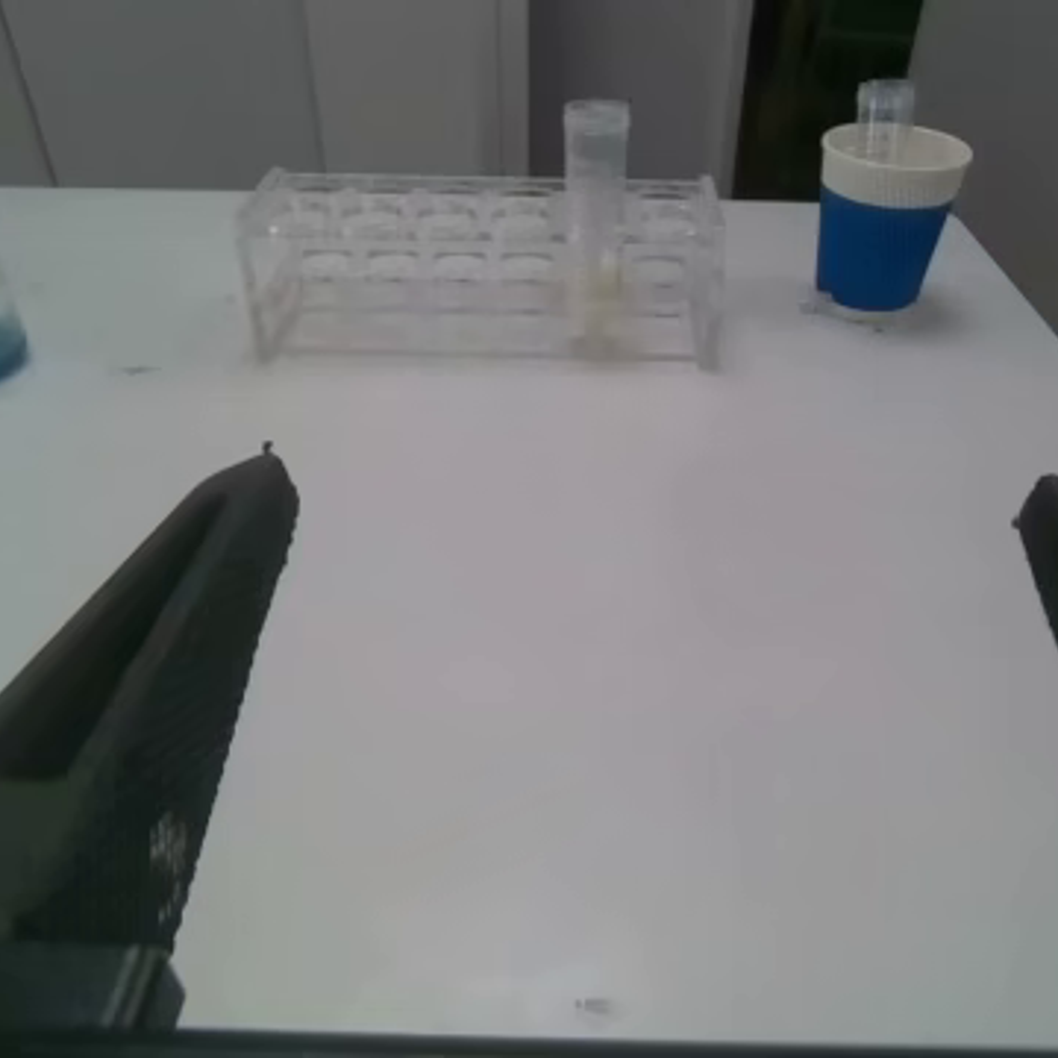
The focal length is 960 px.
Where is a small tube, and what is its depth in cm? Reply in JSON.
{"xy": [889, 98], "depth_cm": 51.9}
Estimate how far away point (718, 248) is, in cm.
48.3
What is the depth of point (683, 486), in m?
0.41
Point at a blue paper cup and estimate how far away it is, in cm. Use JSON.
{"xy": [889, 201], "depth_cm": 49.2}
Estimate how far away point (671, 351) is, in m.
0.51
